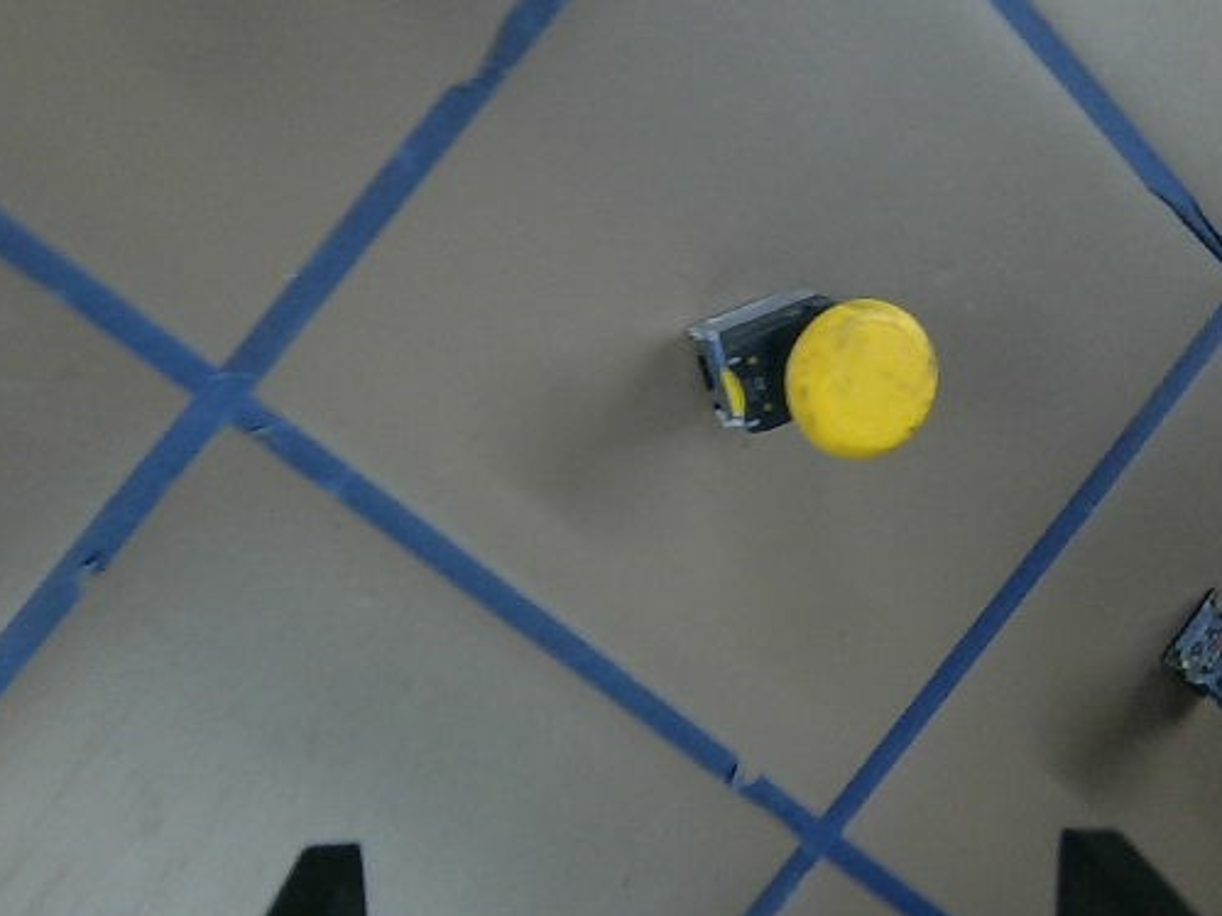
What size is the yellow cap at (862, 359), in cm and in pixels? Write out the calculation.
Actual size ≈ 3.8 cm
Edge pixels: (862, 300), (862, 456)
Size in pixels = 456 - 300 = 156 px
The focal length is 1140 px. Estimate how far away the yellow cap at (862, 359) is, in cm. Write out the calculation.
Distance = focal length * actual size / size in pixels = 1140 * 3.8 / 156 = 27.8 cm
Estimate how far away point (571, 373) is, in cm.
32.8
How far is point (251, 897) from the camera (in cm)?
32.8
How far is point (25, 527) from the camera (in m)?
0.293
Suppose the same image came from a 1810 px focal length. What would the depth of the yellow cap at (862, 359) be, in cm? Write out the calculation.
Distance = focal length * actual size / size in pixels = 1810 * 3.8 / 156 = 44.1 cm
